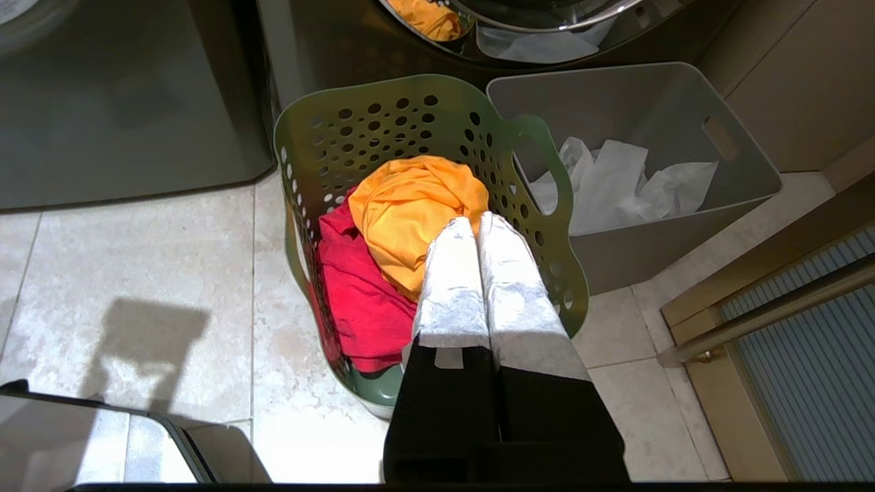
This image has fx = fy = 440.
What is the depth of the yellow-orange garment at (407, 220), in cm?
58.6
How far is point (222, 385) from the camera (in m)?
0.64
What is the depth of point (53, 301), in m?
0.66
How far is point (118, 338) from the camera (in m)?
0.65
